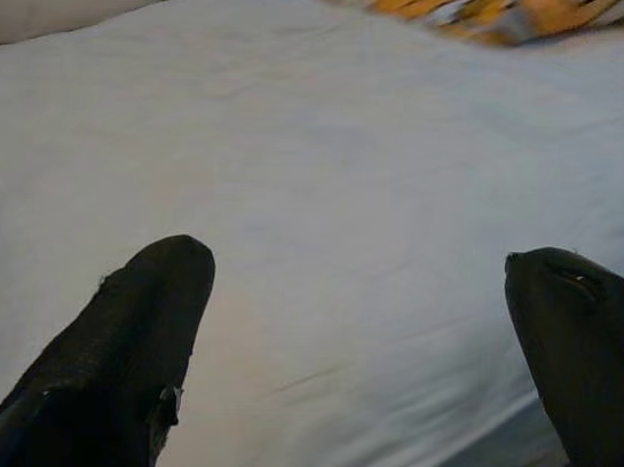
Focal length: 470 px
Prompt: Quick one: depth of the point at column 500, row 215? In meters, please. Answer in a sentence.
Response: The distance from the camera to the point at column 500, row 215 is 0.411 m.

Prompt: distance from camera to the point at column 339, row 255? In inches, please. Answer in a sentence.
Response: The z-distance from the camera to the point at column 339, row 255 is 15.6 in.

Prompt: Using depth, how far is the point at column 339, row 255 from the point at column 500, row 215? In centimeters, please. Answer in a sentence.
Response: The vector from the point at column 339, row 255 to the point at column 500, row 215 has a length of 14.9 cm.

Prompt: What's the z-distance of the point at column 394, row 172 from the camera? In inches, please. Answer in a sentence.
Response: The z-distance from the camera to the point at column 394, row 172 is 18.6 in.

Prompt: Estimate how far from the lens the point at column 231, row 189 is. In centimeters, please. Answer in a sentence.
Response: Looking through the camera, the point at column 231, row 189 is about 48.9 cm away.

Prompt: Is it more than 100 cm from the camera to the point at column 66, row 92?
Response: No.

